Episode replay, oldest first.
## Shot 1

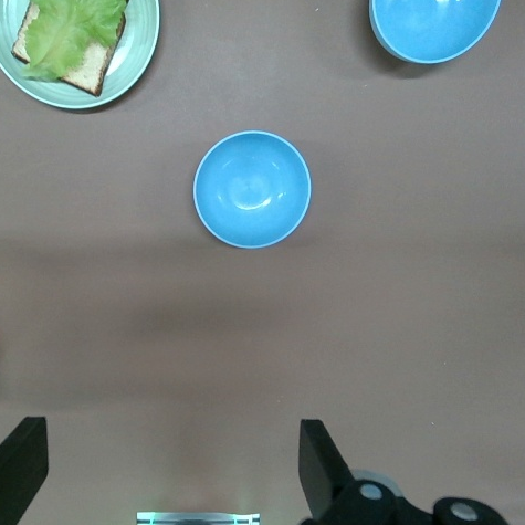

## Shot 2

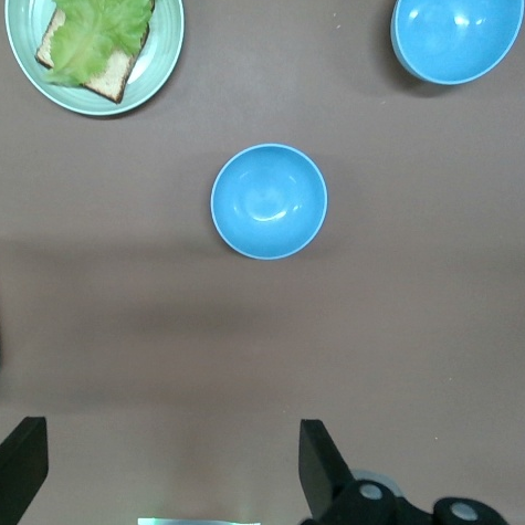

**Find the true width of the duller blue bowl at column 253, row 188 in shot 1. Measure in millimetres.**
135

